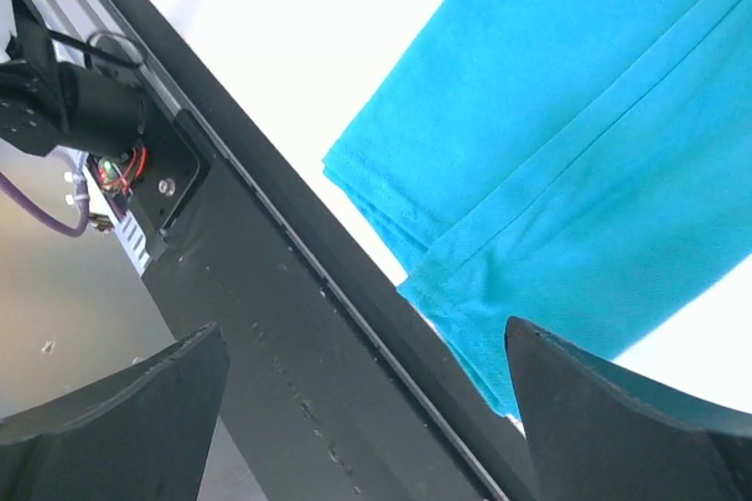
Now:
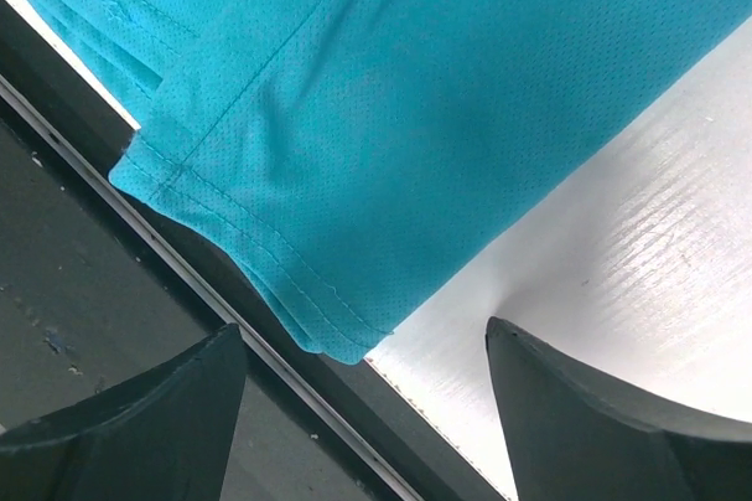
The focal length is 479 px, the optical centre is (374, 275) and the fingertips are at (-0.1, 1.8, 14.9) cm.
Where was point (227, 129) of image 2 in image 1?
[466, 269]
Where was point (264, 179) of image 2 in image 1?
[480, 300]
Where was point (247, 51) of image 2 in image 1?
[484, 229]
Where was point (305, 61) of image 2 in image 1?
[515, 237]
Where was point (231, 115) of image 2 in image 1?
[470, 262]
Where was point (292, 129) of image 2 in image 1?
[501, 273]
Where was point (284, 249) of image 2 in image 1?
[486, 344]
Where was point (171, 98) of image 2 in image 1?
[438, 251]
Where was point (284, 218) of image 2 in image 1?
[488, 325]
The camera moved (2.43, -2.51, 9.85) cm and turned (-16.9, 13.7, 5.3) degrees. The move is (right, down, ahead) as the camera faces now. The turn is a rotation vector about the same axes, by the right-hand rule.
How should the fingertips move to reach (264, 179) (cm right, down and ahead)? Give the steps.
Match in image 1: (480, 300)
Lens distortion: small
Corrected for the turn = (480, 300) rotated by (16.9, -13.7, -5.3) degrees = (360, 152)
Shift in x = 360 - 264 = 96 px
Pixels from centre = 360 - 374 = -14 px
Depth = (focal length * move right - pixels from centre * move ahead) / shift = (479 * 2.43 - (-14) * 9.85) / 96 = (1163.97 - (-137.9)) / 96 = 1301.87 / 96 = 13.6 cm
Right of the camera = (x - centre x) * depth / focal length = (264 - 374) * 13.6 / 479 = -3.1 cm
Down from the camera = (y - centre y) * depth / focal length = (179 - 275) * 13.6 / 479 = -2.7 cm
From the fingertips = (right, down, depth) - fingertips = (-3.1, -2.7, 13.6) - (-0.1, 1.8, 14.9) = (-3.0, -4.5, -1.3) cm
Between the fingers? no
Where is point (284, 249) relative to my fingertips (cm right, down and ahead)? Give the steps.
Match in image 1: (486, 344)
Lens distortion: small
Corrected for the turn = (486, 344) rotated by (16.9, -13.7, -5.3) degrees = (368, 196)
Shift in x = 368 - 284 = 84 px
Pixels from centre = 368 - 374 = -6 px
Depth = (focal length * move right - pixels from centre * move ahead) / shift = (479 * 2.43 - (-6) * 9.85) / 84 = (1163.97 - (-59.1)) / 84 = 1223.07 / 84 = 14.6 cm
Right of the camera = (x - centre x) * depth / focal length = (284 - 374) * 14.6 / 479 = -2.7 cm
Down from the camera = (y - centre y) * depth / focal length = (249 - 275) * 14.6 / 479 = -0.8 cm
From the fingertips = (right, down, depth) - fingertips = (-2.7, -0.8, 14.6) - (-0.1, 1.8, 14.9) = (-2.6, -2.6, -0.3) cm
Between the fingers? no
